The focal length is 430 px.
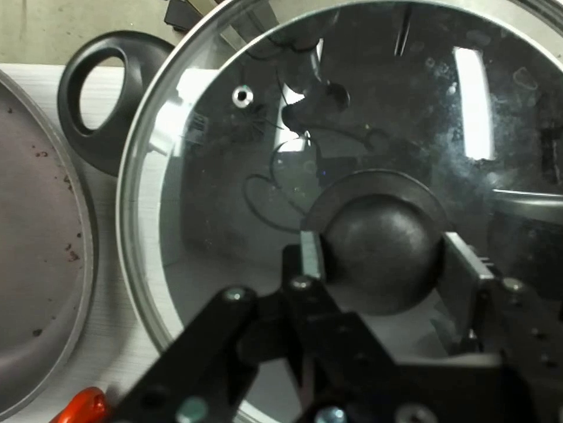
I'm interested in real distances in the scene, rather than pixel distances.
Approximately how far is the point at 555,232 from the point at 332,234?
0.115 m

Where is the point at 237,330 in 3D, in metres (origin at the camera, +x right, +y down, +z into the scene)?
(-0.011, 0.029, 0.105)

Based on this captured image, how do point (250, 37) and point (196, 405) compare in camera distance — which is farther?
point (250, 37)

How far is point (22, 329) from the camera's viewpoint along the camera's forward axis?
39.4 centimetres

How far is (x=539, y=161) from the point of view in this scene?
0.200m

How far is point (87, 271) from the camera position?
0.321m

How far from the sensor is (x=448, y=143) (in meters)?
0.207

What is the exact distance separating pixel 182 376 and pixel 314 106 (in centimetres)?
15.7

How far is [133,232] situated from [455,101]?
0.179 metres

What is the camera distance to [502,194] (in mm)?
203

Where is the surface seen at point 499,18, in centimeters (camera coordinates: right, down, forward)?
(10.2, -9.0, 19.7)

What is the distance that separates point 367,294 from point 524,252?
0.315 feet

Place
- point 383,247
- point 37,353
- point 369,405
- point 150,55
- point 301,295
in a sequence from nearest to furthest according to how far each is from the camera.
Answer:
point 369,405 < point 301,295 < point 383,247 < point 150,55 < point 37,353

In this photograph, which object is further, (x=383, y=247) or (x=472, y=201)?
(x=472, y=201)

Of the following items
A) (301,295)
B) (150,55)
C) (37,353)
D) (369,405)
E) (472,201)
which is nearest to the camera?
(369,405)

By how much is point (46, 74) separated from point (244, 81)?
0.781ft

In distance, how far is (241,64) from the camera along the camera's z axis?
217 mm

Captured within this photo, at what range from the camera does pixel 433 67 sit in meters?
0.205

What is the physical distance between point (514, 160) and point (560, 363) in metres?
0.139

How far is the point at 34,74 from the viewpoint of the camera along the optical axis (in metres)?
0.370

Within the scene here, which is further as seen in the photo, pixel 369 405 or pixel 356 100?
pixel 356 100

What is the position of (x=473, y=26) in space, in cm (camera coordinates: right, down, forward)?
(9.0, -8.7, 19.9)

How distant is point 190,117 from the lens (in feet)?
0.739
